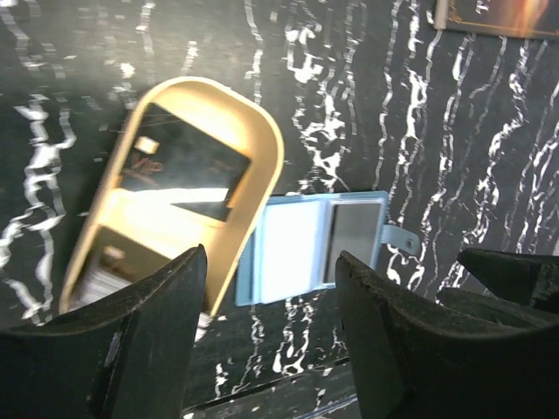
what is distance of pixel (365, 300) to the camera
I need it in mm. 96 millimetres
What is the depth value of pixel (188, 51) in mm? 233 millimetres
Between pixel (97, 243) and pixel (496, 193), which is nearer the lens? pixel (97, 243)
